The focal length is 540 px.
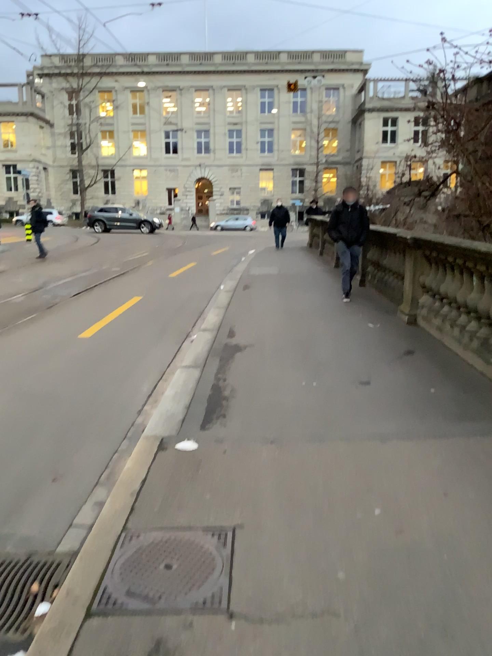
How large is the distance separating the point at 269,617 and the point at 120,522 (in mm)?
918

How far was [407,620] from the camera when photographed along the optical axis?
6.40ft

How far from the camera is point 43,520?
2.82 m

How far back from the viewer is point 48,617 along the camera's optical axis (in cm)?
208

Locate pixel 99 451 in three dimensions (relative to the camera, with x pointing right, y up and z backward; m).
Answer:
(-0.96, -0.86, -3.59)

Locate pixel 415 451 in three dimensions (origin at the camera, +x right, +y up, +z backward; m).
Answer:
(1.03, -0.79, -3.29)

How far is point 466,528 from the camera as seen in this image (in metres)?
2.50

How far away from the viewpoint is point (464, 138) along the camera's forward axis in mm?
4328

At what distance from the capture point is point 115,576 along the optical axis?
87.4 inches

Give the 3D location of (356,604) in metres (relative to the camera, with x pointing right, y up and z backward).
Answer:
(0.42, -1.06, -2.03)

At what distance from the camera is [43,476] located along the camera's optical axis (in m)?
3.27

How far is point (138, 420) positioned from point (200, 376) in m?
0.83

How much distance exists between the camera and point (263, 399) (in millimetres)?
4207

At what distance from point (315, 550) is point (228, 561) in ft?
1.25

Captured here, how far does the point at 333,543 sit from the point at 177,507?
797 mm

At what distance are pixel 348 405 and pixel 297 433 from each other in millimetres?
622

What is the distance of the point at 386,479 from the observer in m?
2.96
